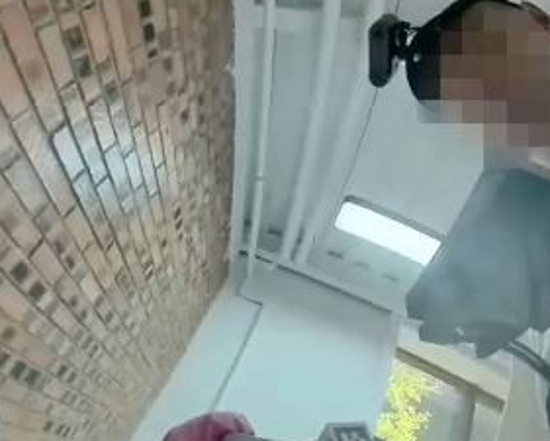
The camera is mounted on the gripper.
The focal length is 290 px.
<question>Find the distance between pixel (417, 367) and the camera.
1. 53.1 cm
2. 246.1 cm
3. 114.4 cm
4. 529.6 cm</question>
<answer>2</answer>
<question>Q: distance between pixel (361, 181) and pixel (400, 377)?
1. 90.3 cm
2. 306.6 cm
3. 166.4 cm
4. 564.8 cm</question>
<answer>3</answer>
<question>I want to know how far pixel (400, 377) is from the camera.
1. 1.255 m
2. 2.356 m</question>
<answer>2</answer>
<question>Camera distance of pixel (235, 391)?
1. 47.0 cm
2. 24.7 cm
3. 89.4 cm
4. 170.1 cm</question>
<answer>4</answer>
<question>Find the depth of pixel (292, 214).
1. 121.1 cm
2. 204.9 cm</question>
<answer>2</answer>
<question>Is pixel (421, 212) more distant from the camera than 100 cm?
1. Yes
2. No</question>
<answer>1</answer>
